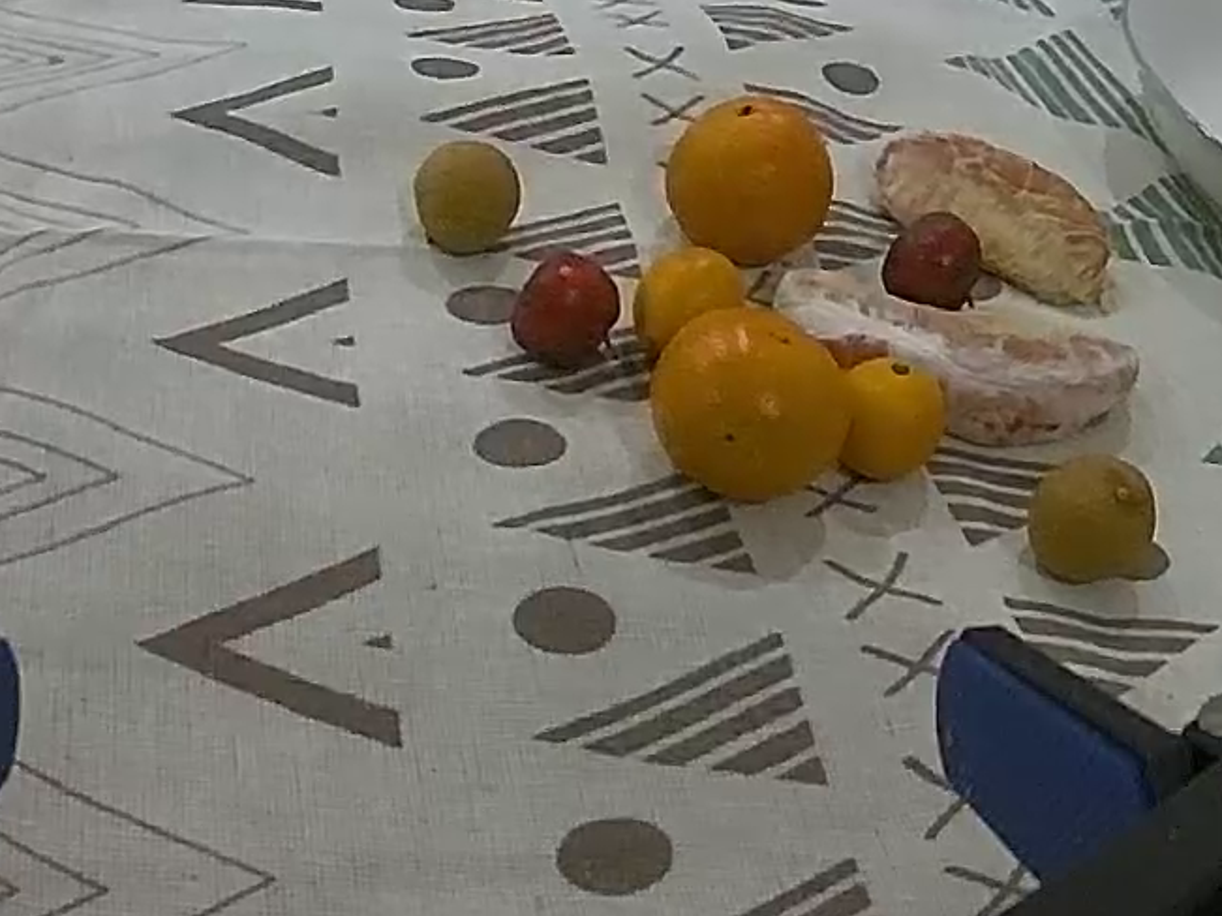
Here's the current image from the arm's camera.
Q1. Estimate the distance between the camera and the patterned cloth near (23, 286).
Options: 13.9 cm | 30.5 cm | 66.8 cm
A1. 30.5 cm

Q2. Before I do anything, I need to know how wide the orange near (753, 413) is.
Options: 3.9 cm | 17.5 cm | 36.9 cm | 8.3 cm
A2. 3.9 cm

